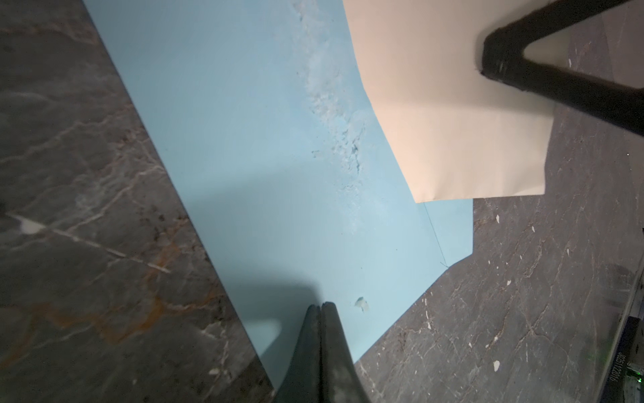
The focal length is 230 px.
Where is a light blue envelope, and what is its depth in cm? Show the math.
Location: (279, 140)
Edges: (181, 200), (371, 105)
Span in the image = sqrt((371 - 181)^2 + (200 - 105)^2) = 212 px
True span ≈ 9.0 cm
Distance = focal length * true span / span in the image = 230 * 9.0 / 212 = 9.8 cm
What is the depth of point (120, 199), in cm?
7.1
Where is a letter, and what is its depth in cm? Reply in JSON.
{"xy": [438, 121], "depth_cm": 11.4}
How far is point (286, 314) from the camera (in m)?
0.092
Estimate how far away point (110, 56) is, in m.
0.071
